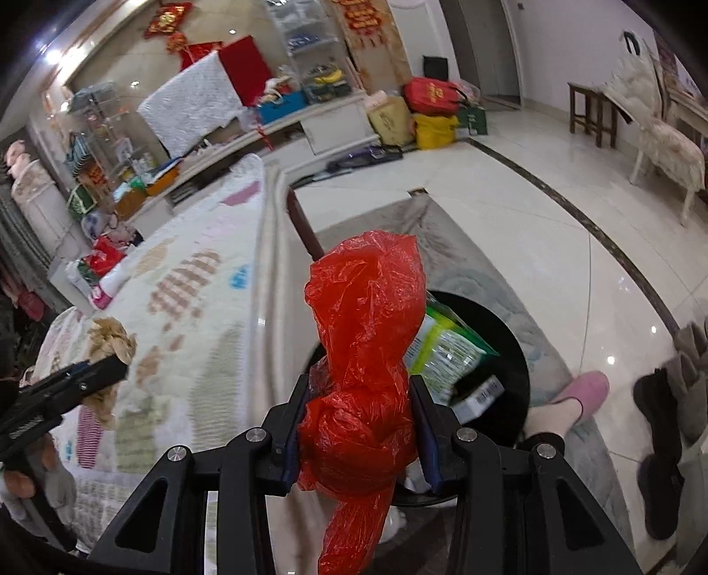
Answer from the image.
If you stretched a string from the spot at pixel column 199, row 148 straight to the spot at pixel column 560, row 151, how long would it be? Tell me briefly.

approx 255.6 centimetres

Let me know the depth of the spot at pixel column 209, row 137. Tell me briefly.

Estimated at 149.1 centimetres.

How much further away from here is the spot at pixel column 560, row 151 than the spot at pixel column 453, row 438? Tell me briefly.

It's 110.4 centimetres farther away.

Under 12 centimetres from the camera, the spot at pixel column 356, row 359? (yes/no)

Yes.

The spot at pixel column 199, row 148 is how far from the camera? Tell me briefly.

151.8 centimetres, roughly.

Is the spot at pixel column 277, row 143 more remote from the camera than the spot at pixel column 253, row 242? (yes/no)

Yes.

Estimate the true distance between the spot at pixel column 277, row 143 and the spot at pixel column 356, row 359. Tell me briefly.

approx 188.3 centimetres

The spot at pixel column 453, row 438 from the spot at pixel column 253, row 242, distance? Tell me briefly.

28.9 centimetres or so.

